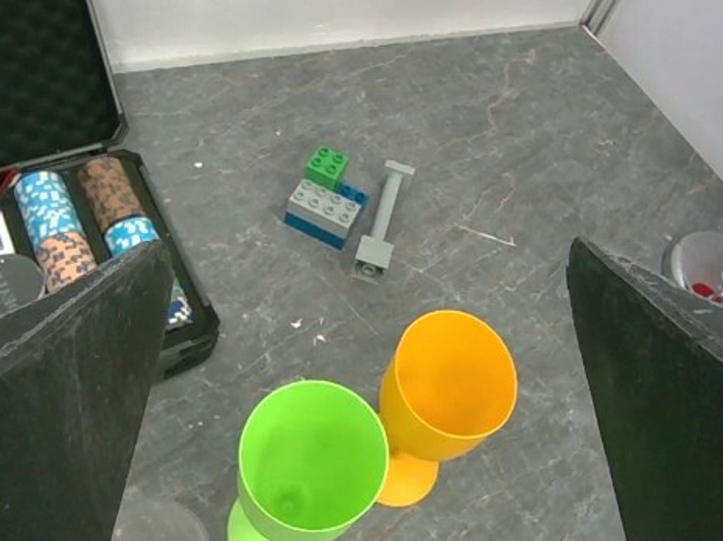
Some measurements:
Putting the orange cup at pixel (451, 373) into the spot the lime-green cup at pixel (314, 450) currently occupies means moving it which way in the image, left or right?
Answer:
left
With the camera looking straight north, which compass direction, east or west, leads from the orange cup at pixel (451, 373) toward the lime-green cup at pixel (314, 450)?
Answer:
west
